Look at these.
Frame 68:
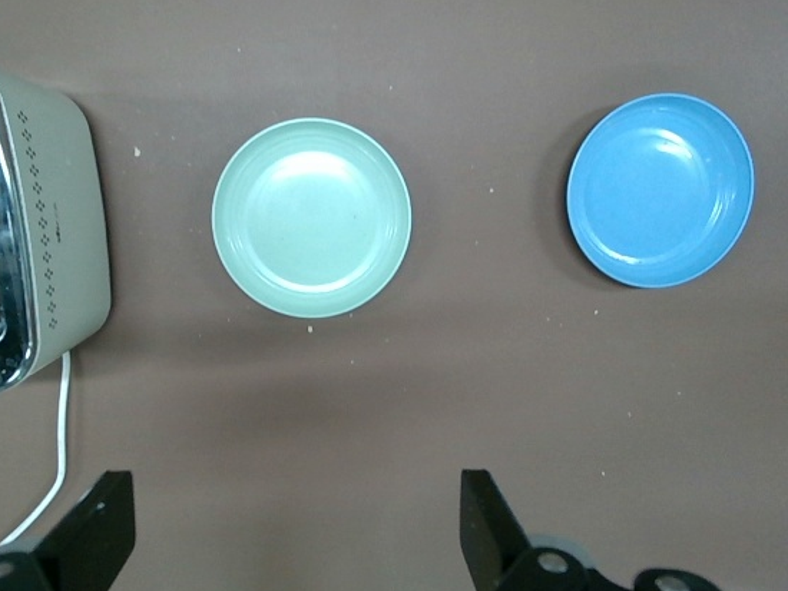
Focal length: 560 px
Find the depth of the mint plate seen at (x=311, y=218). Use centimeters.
57.2
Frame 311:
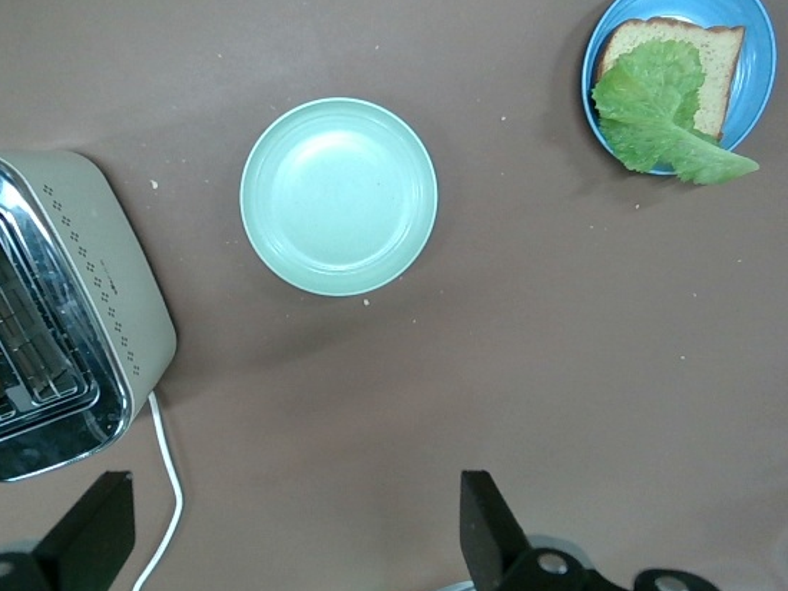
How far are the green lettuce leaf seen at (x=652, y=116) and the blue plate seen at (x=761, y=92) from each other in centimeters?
13.0
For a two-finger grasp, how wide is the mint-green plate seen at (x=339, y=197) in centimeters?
20.0
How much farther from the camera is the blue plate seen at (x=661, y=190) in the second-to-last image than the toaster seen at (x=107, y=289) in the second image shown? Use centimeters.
13.1
